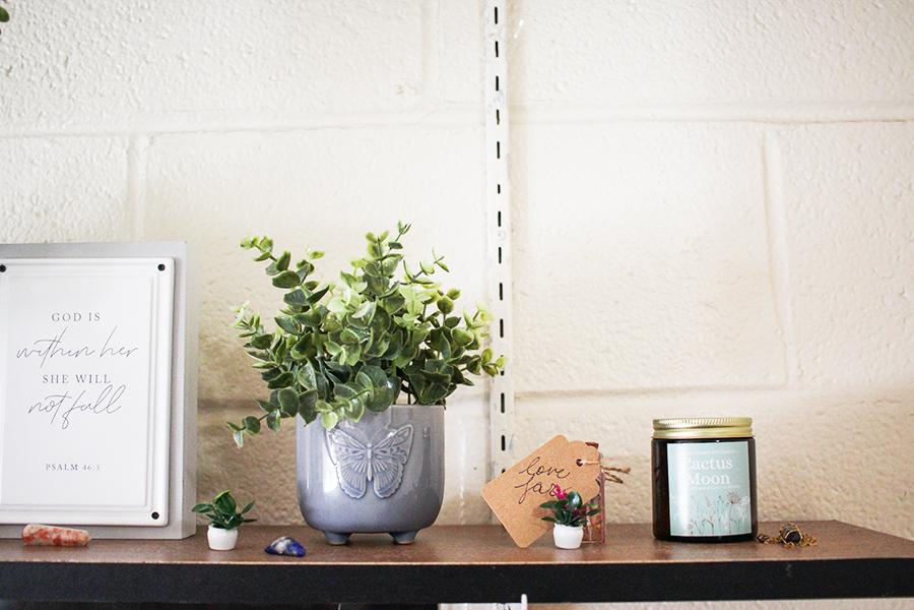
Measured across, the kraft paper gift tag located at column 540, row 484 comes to five centimetres.
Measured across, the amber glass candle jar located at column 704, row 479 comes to seven centimetres.
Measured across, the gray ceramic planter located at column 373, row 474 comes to eleven centimetres.
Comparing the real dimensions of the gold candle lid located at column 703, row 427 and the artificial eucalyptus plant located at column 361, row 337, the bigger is the artificial eucalyptus plant.
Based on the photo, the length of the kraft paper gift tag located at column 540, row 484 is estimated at nine centimetres.
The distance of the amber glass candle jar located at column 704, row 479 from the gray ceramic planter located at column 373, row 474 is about twenty-three centimetres.
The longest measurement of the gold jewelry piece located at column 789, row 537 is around four centimetres.
